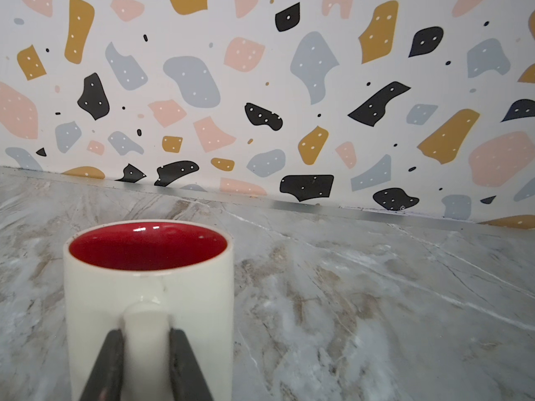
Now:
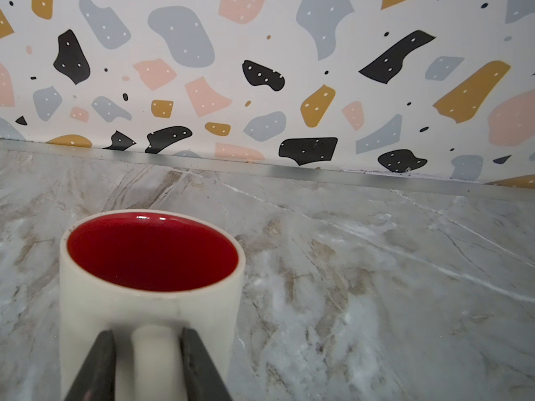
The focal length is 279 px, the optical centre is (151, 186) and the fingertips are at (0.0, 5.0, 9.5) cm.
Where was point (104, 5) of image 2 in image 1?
[126, 54]
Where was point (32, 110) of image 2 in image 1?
[53, 143]
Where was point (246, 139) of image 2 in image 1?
[249, 175]
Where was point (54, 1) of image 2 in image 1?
[84, 50]
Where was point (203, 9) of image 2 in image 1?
[211, 59]
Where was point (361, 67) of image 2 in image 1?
[349, 111]
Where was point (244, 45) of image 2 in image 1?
[246, 90]
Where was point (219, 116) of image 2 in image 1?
[224, 152]
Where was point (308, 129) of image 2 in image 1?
[306, 167]
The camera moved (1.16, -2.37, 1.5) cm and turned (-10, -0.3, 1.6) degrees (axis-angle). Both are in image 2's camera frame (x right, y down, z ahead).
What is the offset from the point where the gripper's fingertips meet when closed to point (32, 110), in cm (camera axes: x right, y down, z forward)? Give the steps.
Same point in image 1: (53, 143)
Lens distortion: small
Corrected for the turn = (53, 143) rotated by (10, 0.3, -1.6) degrees = (49, 94)
Parallax in x = 49 - 32 = 17 px
Pixels from centre = 49 - 151 = -102 px
Depth = (focal length * move right - pixels from centre * move ahead) / parallax = (279 * 1.16 - (-102) * 1.5) / 17 = (323.64 - (-153)) / 17 = 476.64 / 17 = 28.0 cm
Right of the camera ~ -12.0 cm
Down from the camera ~ -7.2 cm
From the fingertips = (right, down, depth) - fingertips = (-12.0, -7.2, 28.0) - (0.0, 5.0, 9.5) = (-12.0, -12.2, 18.5) cm
Between the fingers? no
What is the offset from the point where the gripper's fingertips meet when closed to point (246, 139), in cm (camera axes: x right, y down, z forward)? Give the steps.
Same point in image 1: (249, 175)
Lens distortion: small, but non-square pixels can throw off triangulation
Depth ~ 29.6 cm
Right of the camera ~ 10.0 cm
Down from the camera ~ -4.7 cm
From the fingertips = (right, down, depth) - fingertips = (10.0, -4.7, 29.6) - (0.0, 5.0, 9.5) = (10.0, -9.7, 20.1) cm
Between the fingers? no
